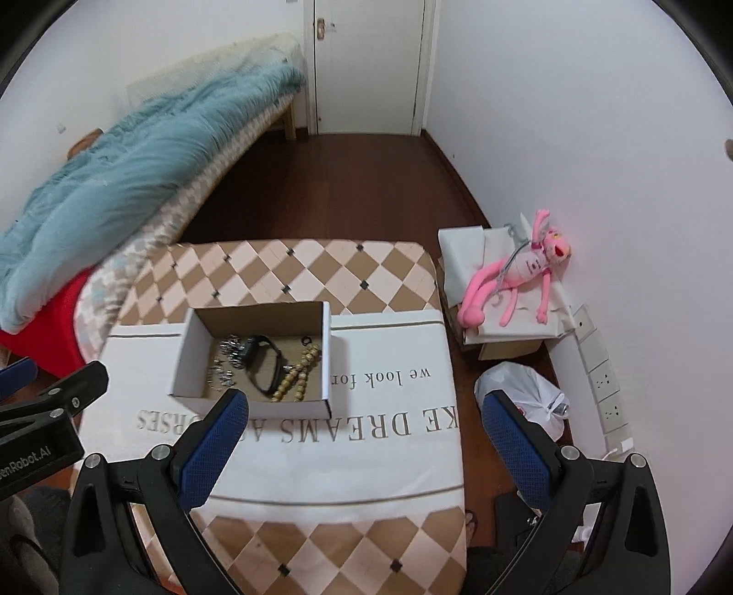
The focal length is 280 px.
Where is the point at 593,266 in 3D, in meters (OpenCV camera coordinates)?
(0.605, -0.119, 0.557)

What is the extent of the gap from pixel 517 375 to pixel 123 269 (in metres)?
1.015

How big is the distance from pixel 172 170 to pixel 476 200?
1322mm

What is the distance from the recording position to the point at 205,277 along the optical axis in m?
0.439

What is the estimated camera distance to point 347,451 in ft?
0.958

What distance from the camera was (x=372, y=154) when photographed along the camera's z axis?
1748 mm

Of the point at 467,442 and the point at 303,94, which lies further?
the point at 303,94

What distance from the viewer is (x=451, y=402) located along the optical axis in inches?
12.98

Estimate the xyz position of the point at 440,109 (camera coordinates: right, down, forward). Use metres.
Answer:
(0.535, -1.405, 1.548)

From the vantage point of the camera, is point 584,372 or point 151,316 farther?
point 584,372

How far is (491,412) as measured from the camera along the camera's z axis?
0.100 m

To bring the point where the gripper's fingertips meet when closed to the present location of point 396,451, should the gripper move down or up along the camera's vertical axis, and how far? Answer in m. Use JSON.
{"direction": "down", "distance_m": 0.123}

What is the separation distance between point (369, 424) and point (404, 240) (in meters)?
1.012

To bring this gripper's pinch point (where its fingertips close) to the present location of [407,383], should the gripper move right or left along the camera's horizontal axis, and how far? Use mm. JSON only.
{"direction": "right", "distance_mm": 54}

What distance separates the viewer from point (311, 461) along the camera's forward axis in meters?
0.283

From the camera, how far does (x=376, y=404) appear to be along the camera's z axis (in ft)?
1.073

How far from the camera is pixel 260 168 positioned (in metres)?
1.611

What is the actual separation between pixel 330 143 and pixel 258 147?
0.589 meters

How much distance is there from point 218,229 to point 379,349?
1.225 m

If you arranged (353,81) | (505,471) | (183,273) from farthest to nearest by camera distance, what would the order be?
(353,81) > (505,471) > (183,273)

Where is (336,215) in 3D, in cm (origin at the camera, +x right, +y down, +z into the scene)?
(-13.2, -45.5, 129.1)

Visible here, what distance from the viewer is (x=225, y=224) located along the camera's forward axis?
49.06 inches

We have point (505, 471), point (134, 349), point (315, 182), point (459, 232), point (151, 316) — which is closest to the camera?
point (134, 349)

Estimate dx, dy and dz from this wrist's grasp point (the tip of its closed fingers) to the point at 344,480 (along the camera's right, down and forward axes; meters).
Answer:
(-0.022, 0.150, 0.142)

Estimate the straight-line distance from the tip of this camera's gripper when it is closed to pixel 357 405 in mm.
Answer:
211

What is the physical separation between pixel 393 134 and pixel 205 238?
176.0 centimetres

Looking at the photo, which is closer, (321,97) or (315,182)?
(315,182)
